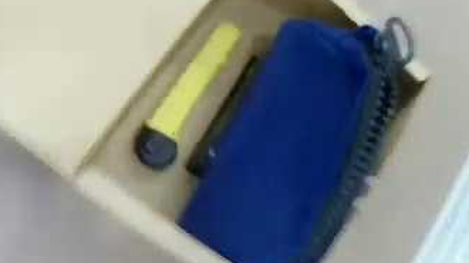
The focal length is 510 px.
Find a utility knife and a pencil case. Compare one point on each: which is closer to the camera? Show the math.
Utility knife: at (185, 93), depth ≈ 42.1 cm
Pencil case: at (282, 135), depth ≈ 38.3 cm
Compare the depths: 38.3 < 42.1
Closer: pencil case
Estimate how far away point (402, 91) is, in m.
0.436
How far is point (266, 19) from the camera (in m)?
0.470
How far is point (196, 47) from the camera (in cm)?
44.1
